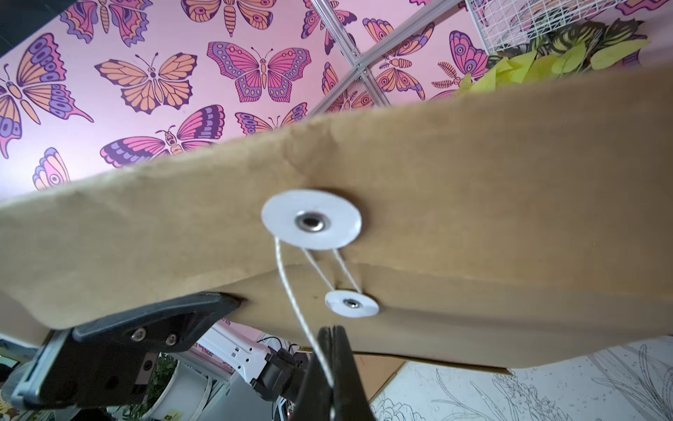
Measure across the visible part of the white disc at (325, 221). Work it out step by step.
True size ≈ 2.4 cm
Edge pixels: (262, 209), (360, 229)
Apparent size = √((360 - 262)² + (229 - 209)²) = 100 px
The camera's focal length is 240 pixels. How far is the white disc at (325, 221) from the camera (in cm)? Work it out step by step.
Depth = focal length · true size / apparent size = 240 · 2.4 / 100 = 5.8 cm
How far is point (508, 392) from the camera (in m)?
0.34
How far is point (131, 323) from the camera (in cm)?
12.5
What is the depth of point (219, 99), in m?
0.69
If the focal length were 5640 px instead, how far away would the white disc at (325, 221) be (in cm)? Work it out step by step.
Depth = focal length · true size / apparent size = 5640 · 2.4 / 100 = 135.4 cm
